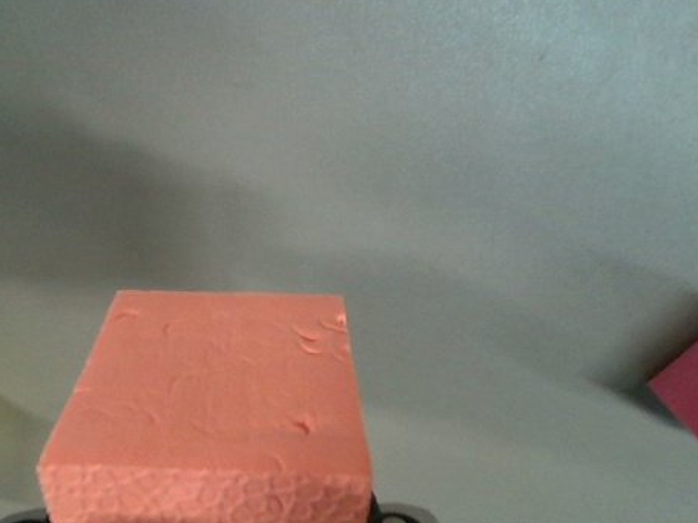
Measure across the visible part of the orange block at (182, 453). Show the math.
Actual span: about 5.7 cm
Opposite edges: (42, 453), (368, 453)
Apparent span = 368 - 42 = 326 px
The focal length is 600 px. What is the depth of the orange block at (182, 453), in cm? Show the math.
Distance from the camera = focal length * actual span / apparent span = 600 * 5.7 / 326 = 10.5 cm
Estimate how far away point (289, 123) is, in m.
0.23
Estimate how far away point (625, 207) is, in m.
0.25
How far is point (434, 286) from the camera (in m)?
0.27
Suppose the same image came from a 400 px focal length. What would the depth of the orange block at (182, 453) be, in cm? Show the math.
Distance from the camera = focal length * actual span / apparent span = 400 * 5.7 / 326 = 7.0 cm
